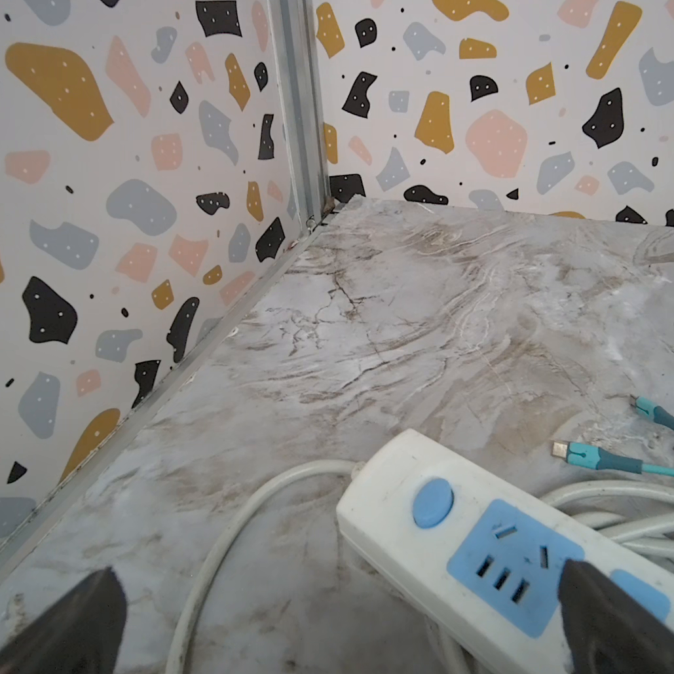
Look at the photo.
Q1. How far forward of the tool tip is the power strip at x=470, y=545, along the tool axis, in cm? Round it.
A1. 5 centimetres.

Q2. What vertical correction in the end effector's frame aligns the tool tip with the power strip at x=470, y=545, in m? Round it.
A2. Down 0.04 metres.

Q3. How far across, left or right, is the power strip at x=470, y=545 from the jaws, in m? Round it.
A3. Right 0.05 metres.

